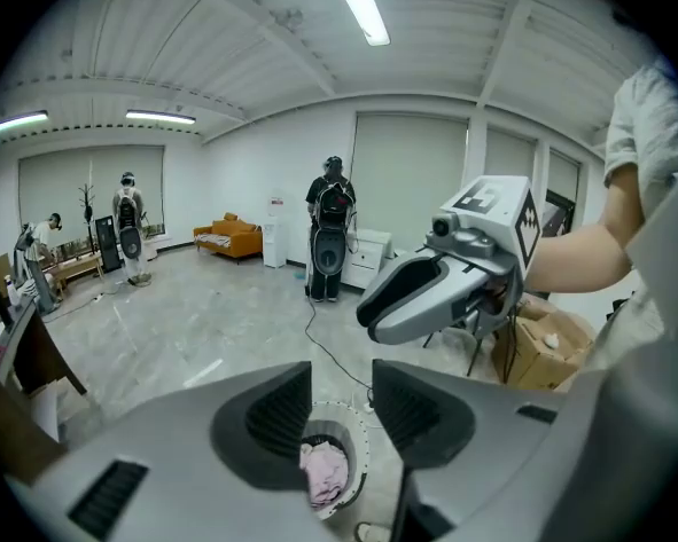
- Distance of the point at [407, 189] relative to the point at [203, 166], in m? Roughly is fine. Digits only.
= 4.95
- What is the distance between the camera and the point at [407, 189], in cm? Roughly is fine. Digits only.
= 223
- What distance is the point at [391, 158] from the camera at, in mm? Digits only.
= 2178
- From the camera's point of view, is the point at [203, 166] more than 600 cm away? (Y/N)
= N
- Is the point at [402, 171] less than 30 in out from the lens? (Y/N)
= N
